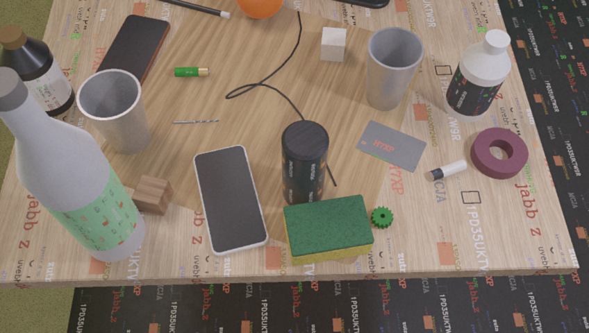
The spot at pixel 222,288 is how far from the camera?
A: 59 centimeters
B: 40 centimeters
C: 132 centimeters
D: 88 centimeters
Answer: C
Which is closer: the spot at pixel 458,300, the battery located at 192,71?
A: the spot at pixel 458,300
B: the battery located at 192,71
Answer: B
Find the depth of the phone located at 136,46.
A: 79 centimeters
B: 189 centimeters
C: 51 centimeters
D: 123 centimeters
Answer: A
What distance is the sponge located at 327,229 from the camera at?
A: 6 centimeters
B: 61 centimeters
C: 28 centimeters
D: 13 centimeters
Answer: B
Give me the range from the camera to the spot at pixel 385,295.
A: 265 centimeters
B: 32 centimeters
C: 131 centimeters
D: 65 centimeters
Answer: C
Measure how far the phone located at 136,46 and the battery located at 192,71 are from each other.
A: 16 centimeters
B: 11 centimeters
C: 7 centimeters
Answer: B
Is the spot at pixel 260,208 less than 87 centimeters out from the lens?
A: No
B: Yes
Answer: B
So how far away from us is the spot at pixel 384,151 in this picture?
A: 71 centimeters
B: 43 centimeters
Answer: A
